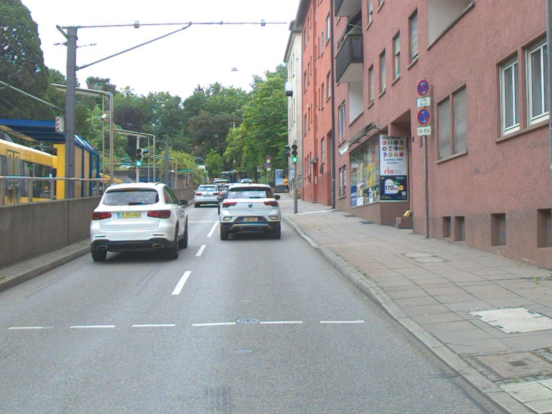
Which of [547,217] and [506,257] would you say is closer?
[547,217]

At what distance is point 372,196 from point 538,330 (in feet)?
63.3

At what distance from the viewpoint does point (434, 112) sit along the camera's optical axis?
18.2m

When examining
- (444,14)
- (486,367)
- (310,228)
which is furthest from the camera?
(310,228)

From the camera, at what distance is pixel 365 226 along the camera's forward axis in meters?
24.6

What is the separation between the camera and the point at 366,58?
27.7m

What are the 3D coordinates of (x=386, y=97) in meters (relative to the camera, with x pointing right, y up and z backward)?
(3.54, 3.34, -23.99)

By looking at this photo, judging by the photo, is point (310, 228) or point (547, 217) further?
point (310, 228)

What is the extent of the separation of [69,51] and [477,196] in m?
11.3

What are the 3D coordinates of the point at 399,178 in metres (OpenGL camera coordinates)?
(4.10, 0.92, -24.95)

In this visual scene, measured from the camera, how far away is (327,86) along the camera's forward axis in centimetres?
3997

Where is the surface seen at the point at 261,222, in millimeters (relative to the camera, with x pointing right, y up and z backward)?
(-408, -396, -20708)

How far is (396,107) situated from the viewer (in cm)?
2256

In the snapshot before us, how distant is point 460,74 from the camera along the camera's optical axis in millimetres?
15961

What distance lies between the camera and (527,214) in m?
12.4

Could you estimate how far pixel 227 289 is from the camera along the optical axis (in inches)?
466

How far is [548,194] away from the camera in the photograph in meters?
11.5

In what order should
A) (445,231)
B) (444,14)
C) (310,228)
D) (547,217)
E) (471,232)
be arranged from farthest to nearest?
(310,228), (444,14), (445,231), (471,232), (547,217)

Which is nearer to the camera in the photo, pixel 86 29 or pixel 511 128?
pixel 511 128

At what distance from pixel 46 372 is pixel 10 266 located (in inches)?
303

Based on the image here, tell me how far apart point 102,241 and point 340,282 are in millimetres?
5292

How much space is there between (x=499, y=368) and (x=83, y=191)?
17233mm

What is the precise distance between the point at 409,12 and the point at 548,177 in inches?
412
